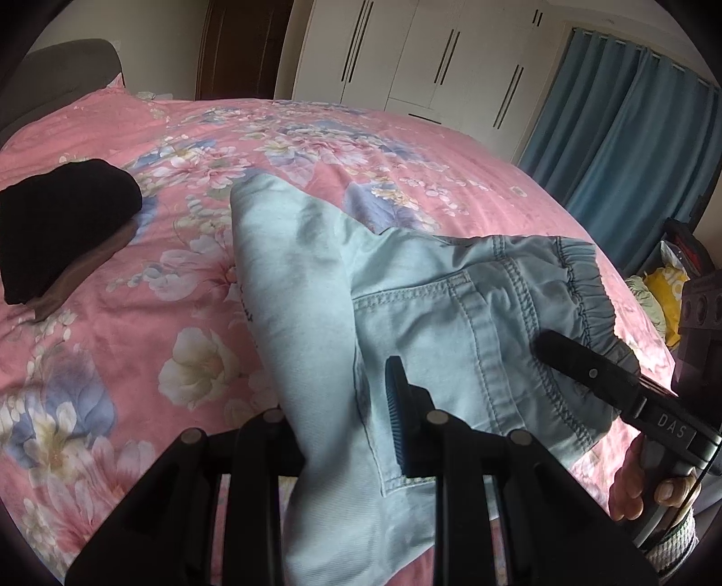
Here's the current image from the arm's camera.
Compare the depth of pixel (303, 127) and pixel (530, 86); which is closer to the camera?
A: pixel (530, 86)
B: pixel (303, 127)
B

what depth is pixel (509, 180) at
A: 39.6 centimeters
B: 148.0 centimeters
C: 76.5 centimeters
C

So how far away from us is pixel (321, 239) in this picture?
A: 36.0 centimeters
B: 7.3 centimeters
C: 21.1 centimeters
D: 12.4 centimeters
D

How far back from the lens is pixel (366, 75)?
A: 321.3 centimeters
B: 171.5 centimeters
B

